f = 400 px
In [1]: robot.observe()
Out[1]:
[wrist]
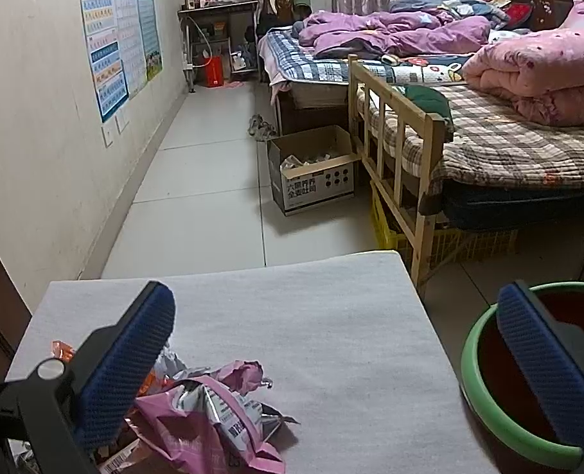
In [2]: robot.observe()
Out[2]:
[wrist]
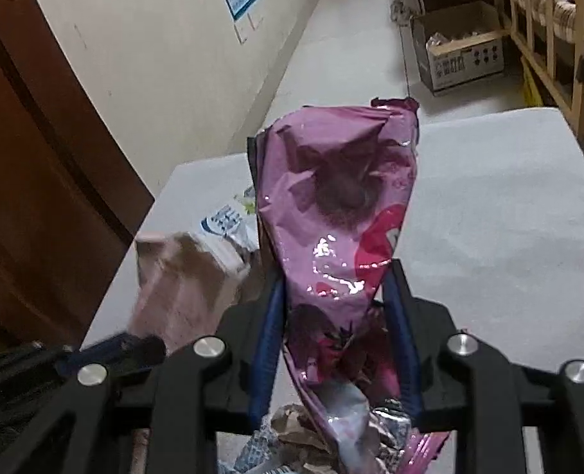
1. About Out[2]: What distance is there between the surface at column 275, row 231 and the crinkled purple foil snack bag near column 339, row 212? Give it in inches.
0.8
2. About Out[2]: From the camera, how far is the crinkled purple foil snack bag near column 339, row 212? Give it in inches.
4.5
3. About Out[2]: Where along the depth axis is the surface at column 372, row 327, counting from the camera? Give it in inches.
4.4
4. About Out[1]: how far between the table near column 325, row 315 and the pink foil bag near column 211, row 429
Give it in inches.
9.4
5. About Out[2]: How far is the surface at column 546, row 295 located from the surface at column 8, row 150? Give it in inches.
25.6
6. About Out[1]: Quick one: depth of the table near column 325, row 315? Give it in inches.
18.4
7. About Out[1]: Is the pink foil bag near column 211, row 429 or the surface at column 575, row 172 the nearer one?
pink foil bag near column 211, row 429
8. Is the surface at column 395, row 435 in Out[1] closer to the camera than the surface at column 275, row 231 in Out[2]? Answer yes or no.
no
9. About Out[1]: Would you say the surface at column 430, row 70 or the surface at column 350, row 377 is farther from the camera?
surface at column 430, row 70
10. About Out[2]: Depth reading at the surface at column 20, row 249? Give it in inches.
18.2
